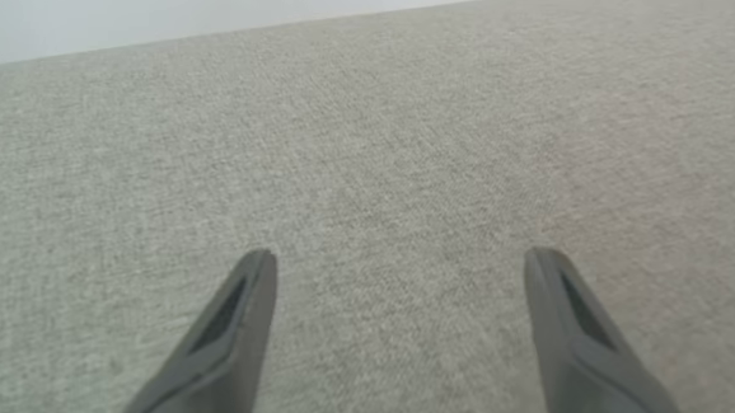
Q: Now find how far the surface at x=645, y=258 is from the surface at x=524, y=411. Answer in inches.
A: 1.9 inches.
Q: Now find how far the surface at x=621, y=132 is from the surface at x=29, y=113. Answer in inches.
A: 6.7 inches.
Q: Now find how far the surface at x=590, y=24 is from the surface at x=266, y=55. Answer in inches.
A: 4.8 inches.
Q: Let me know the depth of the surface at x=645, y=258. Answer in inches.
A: 5.1 inches.
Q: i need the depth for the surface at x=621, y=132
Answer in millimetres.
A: 168 millimetres.
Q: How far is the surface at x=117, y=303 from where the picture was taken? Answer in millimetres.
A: 121 millimetres.
